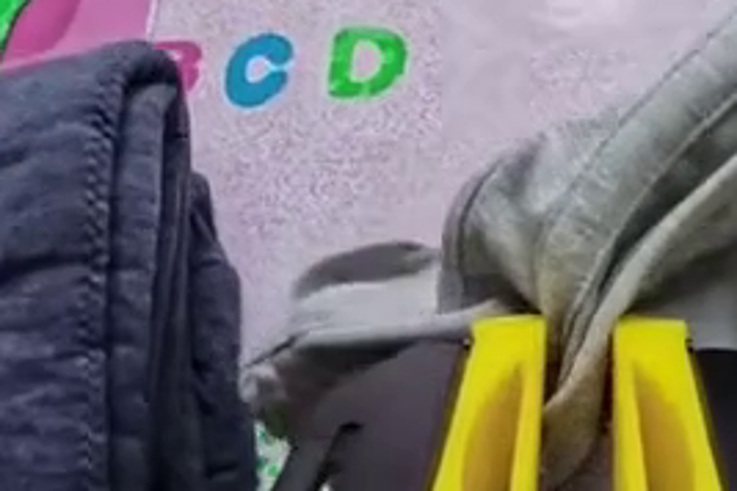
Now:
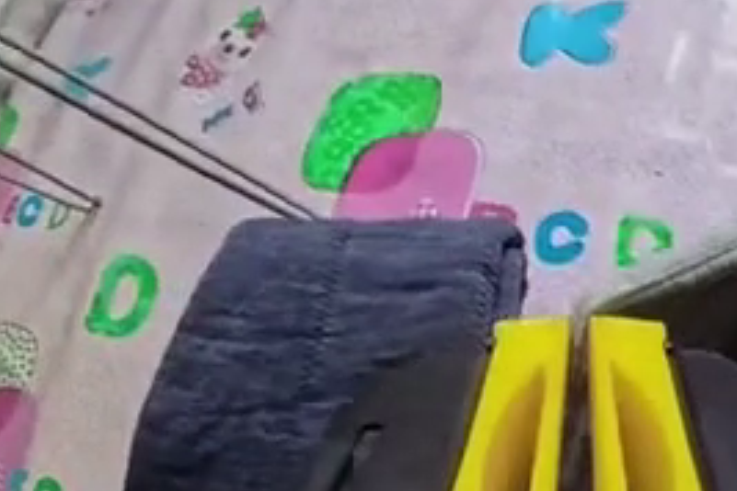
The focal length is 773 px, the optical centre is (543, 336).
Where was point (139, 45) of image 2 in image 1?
out of view
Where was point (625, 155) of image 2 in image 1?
out of view
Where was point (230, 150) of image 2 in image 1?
out of view
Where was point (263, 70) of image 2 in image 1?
out of view
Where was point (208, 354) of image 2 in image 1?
out of view
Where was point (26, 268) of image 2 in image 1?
out of view
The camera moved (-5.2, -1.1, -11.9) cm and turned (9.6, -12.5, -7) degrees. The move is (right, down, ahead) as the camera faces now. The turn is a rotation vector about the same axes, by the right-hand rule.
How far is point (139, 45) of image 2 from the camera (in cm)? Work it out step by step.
Same point in image 1: out of view, so can't triangulate
Depth by eye ≈ 73.3 cm
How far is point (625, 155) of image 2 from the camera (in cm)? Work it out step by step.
Same point in image 1: out of view, so can't triangulate
Depth by eye ≈ 47.5 cm
